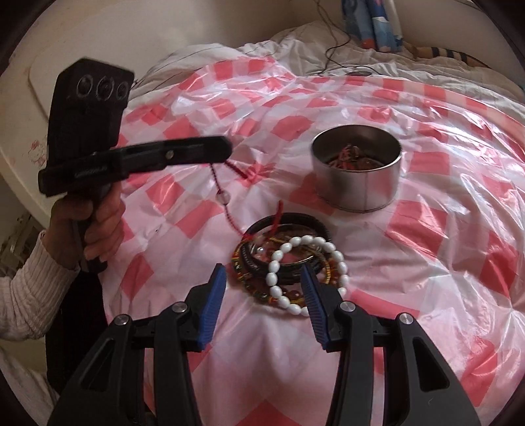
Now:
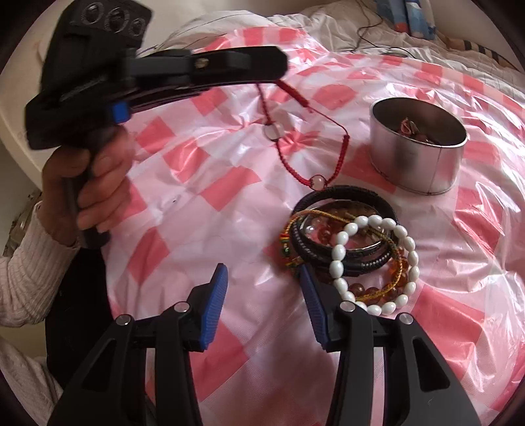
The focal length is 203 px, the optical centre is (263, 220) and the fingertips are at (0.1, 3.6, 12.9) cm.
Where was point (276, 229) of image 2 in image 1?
[231, 251]
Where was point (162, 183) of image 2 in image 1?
[146, 215]
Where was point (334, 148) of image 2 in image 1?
[286, 178]
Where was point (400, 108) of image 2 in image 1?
[344, 135]
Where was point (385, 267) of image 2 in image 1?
[321, 276]
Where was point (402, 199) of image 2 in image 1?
[339, 219]
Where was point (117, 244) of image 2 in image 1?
[111, 267]
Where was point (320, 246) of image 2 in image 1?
[261, 262]
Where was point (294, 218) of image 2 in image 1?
[244, 242]
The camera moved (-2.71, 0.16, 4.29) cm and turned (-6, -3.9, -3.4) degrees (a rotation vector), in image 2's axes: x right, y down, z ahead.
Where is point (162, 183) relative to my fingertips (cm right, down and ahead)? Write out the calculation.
In image 1: (146, 215)
Lens distortion: too large to triangulate
Depth ~ 24.5 cm
Right of the camera ~ -13.6 cm
Down from the camera ~ -4.9 cm
Offset = (right, down, depth) - fingertips = (-13.6, -4.9, 24.5) - (0.1, 3.6, 12.9) = (-13.7, -8.5, 11.6) cm
Would the fingertips close on that exact spot? no
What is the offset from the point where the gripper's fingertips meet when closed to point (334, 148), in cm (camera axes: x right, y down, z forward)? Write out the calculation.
In image 1: (286, 178)
Lens distortion: too large to triangulate
Depth ~ 20.0 cm
Right of the camera ~ 7.7 cm
Down from the camera ~ -7.8 cm
Offset = (right, down, depth) - fingertips = (7.7, -7.8, 20.0) - (0.1, 3.6, 12.9) = (7.6, -11.4, 7.1) cm
Would the fingertips close on that exact spot? no
